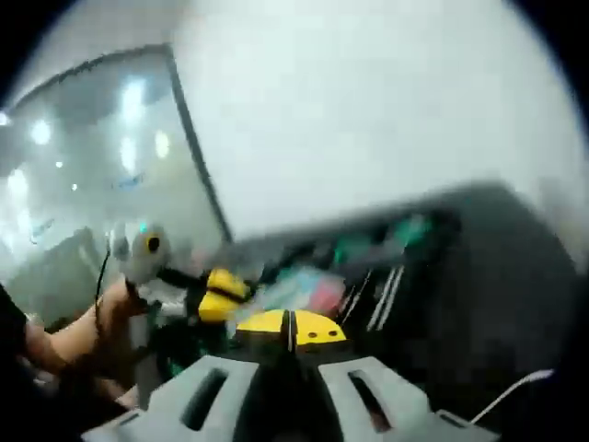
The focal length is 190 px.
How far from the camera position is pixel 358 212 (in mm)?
641

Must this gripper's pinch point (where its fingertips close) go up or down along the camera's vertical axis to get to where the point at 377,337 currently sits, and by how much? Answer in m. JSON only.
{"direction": "down", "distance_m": 0.044}

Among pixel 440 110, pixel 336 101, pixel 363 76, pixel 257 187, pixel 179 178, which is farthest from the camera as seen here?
pixel 179 178

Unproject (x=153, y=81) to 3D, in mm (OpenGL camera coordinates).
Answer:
(-1056, 1051, -892)

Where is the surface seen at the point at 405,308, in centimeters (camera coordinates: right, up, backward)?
(10.5, -8.2, -14.6)

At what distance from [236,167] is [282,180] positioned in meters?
0.29

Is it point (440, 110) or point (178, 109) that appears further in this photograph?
point (178, 109)

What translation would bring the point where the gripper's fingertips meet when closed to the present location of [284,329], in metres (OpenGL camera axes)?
(-0.015, -0.001, 0.038)

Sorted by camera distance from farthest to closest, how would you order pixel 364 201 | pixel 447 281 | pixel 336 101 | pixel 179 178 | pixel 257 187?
1. pixel 179 178
2. pixel 257 187
3. pixel 364 201
4. pixel 336 101
5. pixel 447 281

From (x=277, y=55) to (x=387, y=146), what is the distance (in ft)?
1.73

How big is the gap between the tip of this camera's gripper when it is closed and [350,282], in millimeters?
135

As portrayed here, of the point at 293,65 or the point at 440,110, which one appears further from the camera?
the point at 293,65

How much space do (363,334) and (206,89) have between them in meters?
1.21

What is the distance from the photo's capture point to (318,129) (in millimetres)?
603

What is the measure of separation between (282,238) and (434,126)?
0.71 metres

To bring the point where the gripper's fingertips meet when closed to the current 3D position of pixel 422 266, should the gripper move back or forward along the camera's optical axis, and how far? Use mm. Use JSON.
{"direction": "forward", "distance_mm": 56}

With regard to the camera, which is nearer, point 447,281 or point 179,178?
point 447,281

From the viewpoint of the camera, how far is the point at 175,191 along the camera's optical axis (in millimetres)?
992

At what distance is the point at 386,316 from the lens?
0.497ft

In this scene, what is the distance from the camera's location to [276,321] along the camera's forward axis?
90mm

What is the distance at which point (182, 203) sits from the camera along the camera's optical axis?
1.02 metres

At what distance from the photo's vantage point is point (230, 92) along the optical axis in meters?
0.75

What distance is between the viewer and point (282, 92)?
0.61m

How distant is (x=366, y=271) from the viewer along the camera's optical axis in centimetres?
24.6

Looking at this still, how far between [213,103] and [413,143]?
951mm

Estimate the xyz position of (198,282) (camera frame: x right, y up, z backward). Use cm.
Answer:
(-13.3, -8.7, -24.2)

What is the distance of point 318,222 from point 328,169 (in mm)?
215
